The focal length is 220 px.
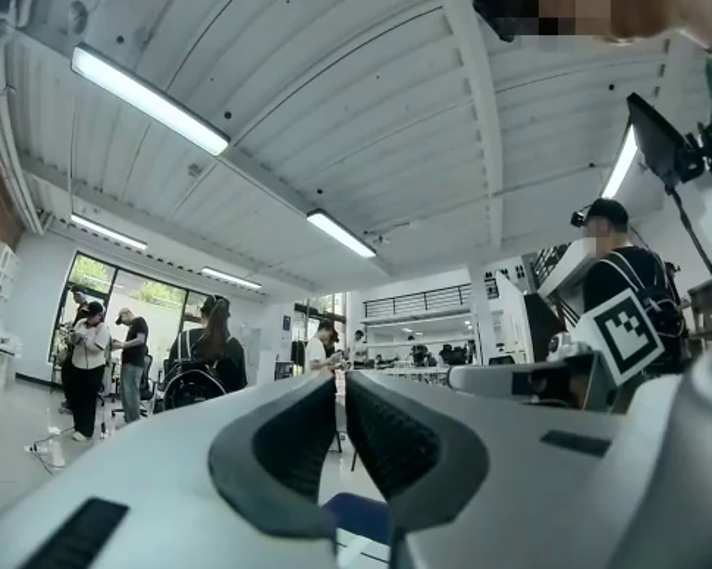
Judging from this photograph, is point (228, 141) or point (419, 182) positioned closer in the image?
point (228, 141)

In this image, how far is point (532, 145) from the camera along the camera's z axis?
1611 mm

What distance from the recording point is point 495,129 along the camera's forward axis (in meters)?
1.33

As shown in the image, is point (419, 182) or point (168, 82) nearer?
point (168, 82)

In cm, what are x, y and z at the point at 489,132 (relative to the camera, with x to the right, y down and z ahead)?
(110.2, -118.5, 140.8)

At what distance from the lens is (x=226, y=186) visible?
2.07 m

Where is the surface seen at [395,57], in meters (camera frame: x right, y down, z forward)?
(0.292, -1.453, 1.010)

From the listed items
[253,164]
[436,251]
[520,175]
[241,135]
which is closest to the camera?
[241,135]

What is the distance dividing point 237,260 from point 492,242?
434.0cm

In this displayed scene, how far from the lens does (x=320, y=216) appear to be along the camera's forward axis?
2.07 meters

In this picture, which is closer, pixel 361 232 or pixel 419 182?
pixel 419 182

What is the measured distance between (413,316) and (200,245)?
3697 mm

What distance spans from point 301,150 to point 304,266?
271.8cm

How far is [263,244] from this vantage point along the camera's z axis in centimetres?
333.4

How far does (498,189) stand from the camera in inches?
80.05

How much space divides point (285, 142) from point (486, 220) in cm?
276.4

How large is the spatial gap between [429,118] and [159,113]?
194.6 centimetres

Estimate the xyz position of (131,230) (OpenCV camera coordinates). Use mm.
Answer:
(-3381, -733, 2339)

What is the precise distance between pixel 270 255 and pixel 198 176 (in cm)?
200.3

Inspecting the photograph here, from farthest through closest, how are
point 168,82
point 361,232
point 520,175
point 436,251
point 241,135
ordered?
point 436,251 > point 361,232 > point 520,175 > point 241,135 > point 168,82

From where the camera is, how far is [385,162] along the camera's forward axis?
1.90m

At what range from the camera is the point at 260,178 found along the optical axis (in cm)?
178.0

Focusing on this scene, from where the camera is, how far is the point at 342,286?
4795 mm
